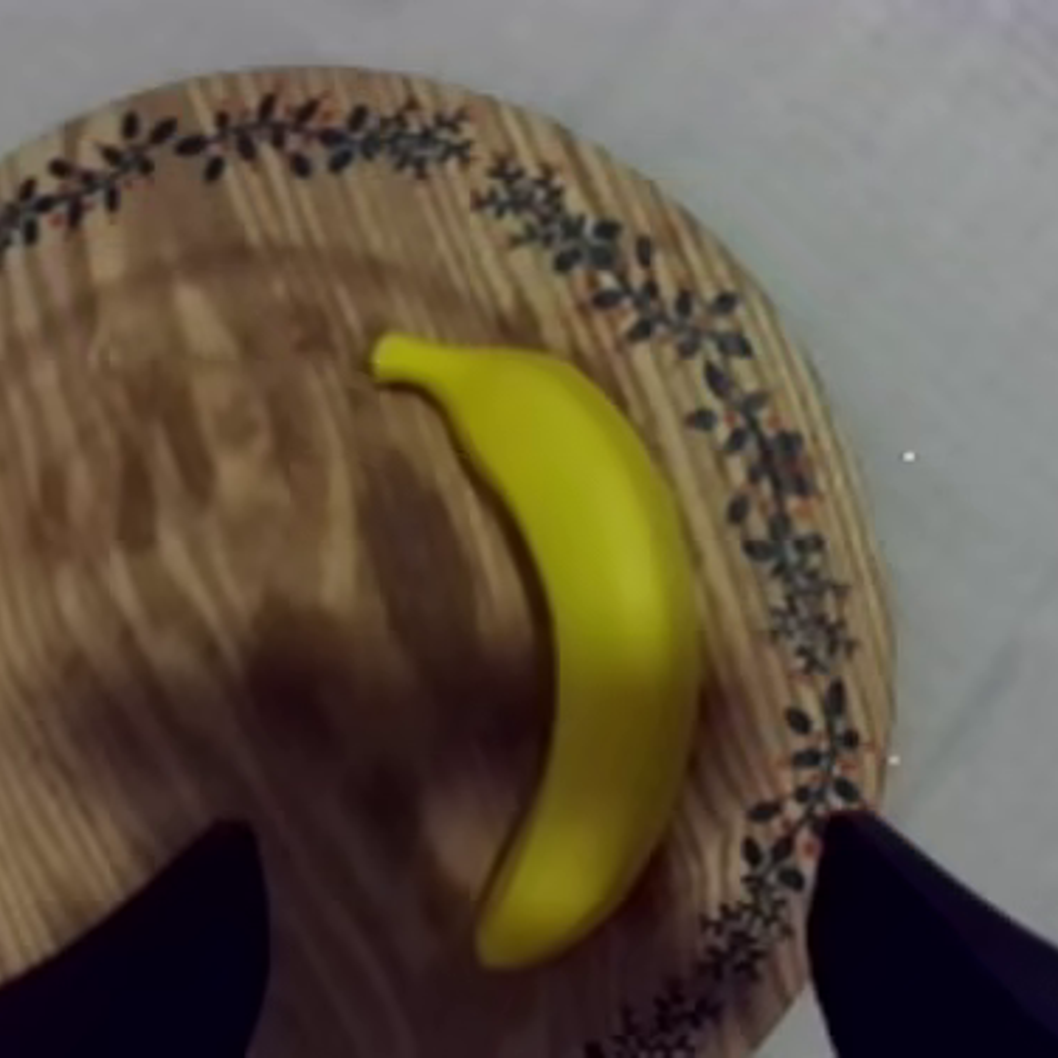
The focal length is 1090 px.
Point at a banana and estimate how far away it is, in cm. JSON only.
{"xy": [550, 443], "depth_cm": 25.7}
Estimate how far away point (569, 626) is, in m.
0.25
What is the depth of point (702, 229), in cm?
27.6
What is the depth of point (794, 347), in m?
0.27
